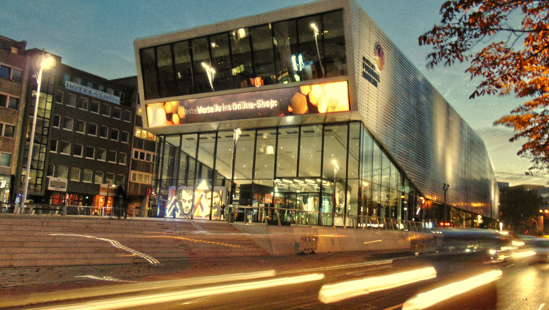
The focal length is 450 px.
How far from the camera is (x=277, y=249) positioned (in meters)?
23.6

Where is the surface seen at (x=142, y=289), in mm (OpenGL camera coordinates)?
(-3167, -3238, -10785)

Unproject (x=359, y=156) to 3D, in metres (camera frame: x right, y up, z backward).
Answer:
(5.95, -0.12, -31.29)

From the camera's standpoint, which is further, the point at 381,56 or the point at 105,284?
the point at 381,56

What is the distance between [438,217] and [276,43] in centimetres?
3632

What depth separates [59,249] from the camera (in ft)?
51.7

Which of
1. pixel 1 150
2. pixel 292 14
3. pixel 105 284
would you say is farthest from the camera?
pixel 1 150

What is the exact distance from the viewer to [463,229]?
58035 millimetres

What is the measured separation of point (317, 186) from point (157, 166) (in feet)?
48.5

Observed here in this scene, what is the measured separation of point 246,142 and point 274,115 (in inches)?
190

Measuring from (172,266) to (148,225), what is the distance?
7186mm

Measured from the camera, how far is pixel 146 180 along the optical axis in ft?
208

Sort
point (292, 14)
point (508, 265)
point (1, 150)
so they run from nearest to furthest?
point (508, 265) < point (292, 14) < point (1, 150)

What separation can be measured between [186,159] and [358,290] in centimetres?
2722

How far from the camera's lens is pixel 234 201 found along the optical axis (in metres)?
34.4

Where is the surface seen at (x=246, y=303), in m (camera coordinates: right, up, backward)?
(-0.60, -3.17, -9.56)

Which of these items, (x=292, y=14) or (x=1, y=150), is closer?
(x=292, y=14)

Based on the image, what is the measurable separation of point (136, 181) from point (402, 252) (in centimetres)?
4128

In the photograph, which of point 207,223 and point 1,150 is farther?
point 1,150

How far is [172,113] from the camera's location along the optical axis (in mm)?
34792

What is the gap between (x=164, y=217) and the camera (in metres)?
36.3

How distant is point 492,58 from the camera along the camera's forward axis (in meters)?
9.89

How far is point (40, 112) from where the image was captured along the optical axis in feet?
165
